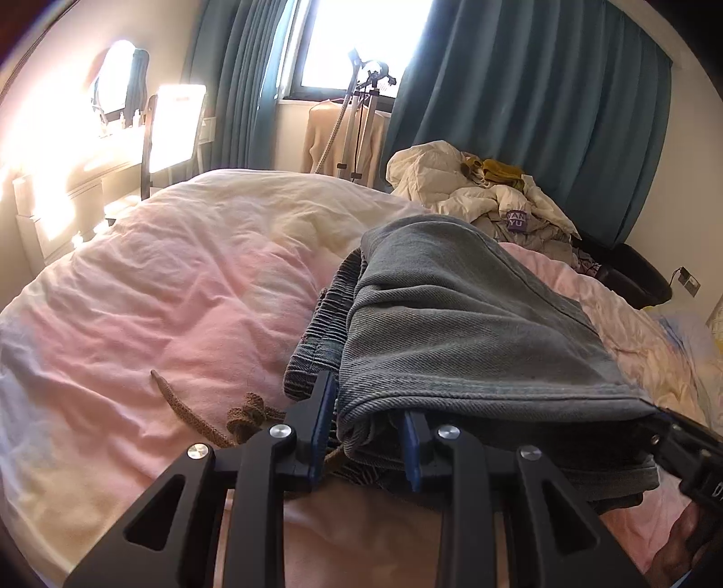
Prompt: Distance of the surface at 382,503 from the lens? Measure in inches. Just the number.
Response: 5.6

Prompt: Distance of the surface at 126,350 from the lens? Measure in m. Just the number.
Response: 0.164

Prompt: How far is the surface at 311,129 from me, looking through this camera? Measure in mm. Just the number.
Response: 1178

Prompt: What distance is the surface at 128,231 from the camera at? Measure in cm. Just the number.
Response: 26.3

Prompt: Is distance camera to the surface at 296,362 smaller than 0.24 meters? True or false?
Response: True.

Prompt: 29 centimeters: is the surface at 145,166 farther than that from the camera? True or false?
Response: True.

